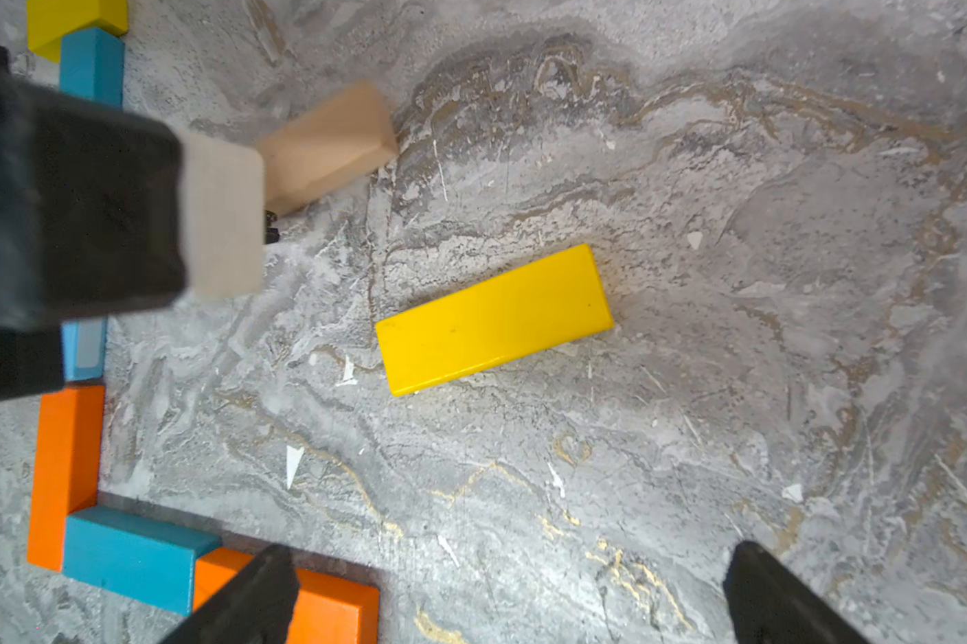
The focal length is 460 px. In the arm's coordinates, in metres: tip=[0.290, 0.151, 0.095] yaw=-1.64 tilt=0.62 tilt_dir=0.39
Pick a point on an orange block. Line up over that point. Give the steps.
Orange block: pixel (72, 407)
Where the gripper would land: (587, 471)
Gap right in the image ≈ -0.270 m
Gap up in the image ≈ 0.013 m
Image right, in the arm's axes = (cos(yaw), sin(yaw)) = (cos(-1.64), sin(-1.64)) = (-0.069, -0.998)
Image up, in the arm's axes = (-sin(yaw), cos(yaw)) = (0.998, -0.069)
Move = gap right * image right + gap up * image up = -0.270 * (-0.069, -0.998) + 0.013 * (0.998, -0.069) = (0.032, 0.269) m
New position = tip + move = (0.290, 0.151) + (0.032, 0.269) = (0.322, 0.420) m
Distance to move = sqrt(0.032^2 + 0.269^2) = 0.271 m
Lined up before the move (within 0.02 m)? 0.271 >= 0.02, so no
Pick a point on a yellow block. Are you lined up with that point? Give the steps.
Yellow block: pixel (539, 307)
Where the gripper would land: (587, 471)
Gap right in the image ≈ -0.015 m
Gap up in the image ≈ 0.057 m
Image right, in the arm's axes = (cos(yaw), sin(yaw)) = (cos(-1.64), sin(-1.64)) = (-0.069, -0.998)
Image up, in the arm's axes = (-sin(yaw), cos(yaw)) = (0.998, -0.069)
Move = gap right * image right + gap up * image up = -0.015 * (-0.069, -0.998) + 0.057 * (0.998, -0.069) = (0.058, 0.011) m
New position = tip + move = (0.290, 0.151) + (0.058, 0.011) = (0.348, 0.162) m
Distance to move = sqrt(0.058^2 + 0.011^2) = 0.059 m
Lined up (within 0.02 m)? 0.059 >= 0.02, so no
